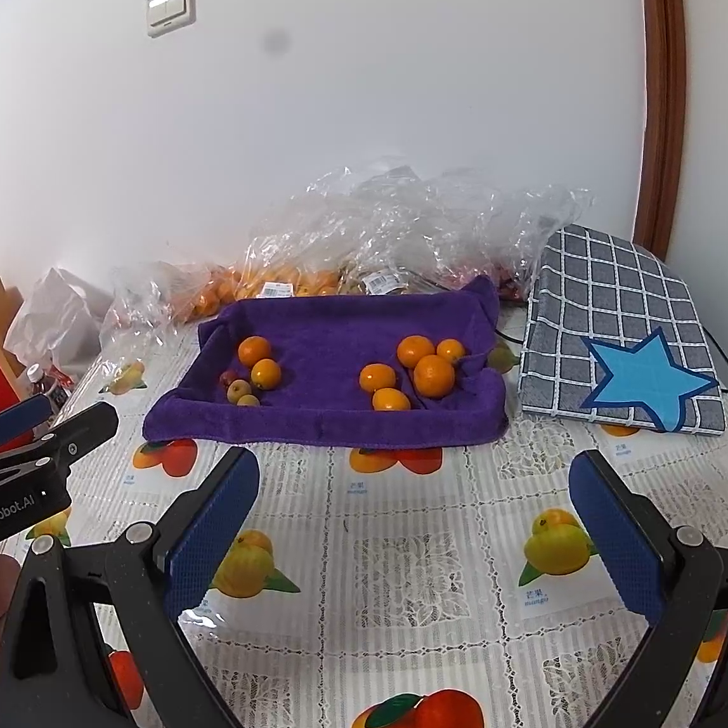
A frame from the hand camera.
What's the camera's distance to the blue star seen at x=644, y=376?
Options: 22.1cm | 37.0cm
37.0cm

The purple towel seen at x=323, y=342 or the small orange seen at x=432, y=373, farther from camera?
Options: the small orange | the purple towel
the purple towel

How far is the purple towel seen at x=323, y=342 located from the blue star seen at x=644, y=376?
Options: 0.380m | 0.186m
0.380m

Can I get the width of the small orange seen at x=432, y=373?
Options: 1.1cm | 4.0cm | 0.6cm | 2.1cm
4.0cm

